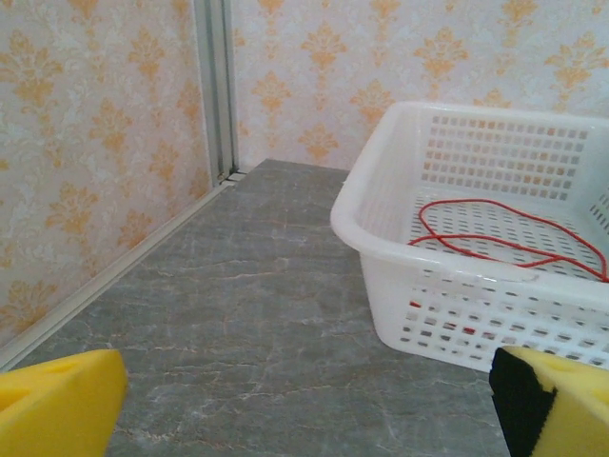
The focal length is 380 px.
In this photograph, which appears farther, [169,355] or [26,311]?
[26,311]

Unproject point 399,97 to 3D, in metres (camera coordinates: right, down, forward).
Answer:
(0.127, -0.168, 0.476)

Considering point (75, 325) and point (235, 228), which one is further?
point (235, 228)

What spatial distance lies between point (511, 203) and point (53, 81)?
485 mm

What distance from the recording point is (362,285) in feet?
1.043

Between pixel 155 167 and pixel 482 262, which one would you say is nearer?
pixel 482 262

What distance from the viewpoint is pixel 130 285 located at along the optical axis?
310mm

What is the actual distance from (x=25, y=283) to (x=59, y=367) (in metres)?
0.303

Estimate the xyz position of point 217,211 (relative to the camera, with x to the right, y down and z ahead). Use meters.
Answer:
(-0.093, -0.020, 0.423)

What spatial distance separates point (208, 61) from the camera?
0.498 meters

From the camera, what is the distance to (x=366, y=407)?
220 mm

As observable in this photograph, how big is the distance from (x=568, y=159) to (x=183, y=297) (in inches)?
17.10

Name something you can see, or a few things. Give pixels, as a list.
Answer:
- red cable [504,238]

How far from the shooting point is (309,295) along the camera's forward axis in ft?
0.999

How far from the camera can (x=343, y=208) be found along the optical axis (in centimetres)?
21.0

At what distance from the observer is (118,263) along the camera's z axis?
0.364m

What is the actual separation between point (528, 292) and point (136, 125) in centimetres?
40.4

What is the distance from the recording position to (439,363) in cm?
24.9
